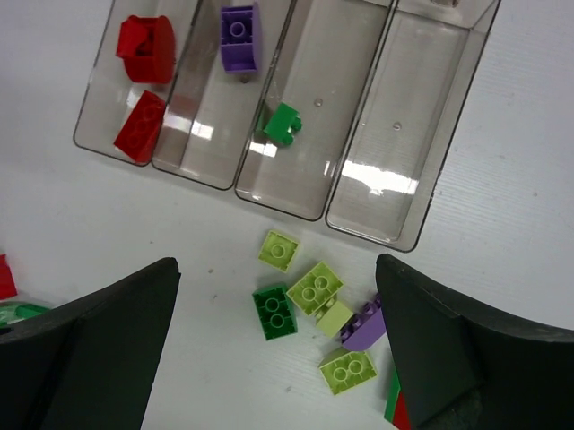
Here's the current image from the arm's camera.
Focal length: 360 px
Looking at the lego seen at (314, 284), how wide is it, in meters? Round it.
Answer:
0.03 meters
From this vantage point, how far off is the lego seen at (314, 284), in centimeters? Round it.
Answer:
34 centimeters
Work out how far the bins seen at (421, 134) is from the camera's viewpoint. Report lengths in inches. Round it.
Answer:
13 inches
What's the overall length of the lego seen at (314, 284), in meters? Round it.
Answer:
0.05 meters
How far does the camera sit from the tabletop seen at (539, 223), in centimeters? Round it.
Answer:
33 centimeters
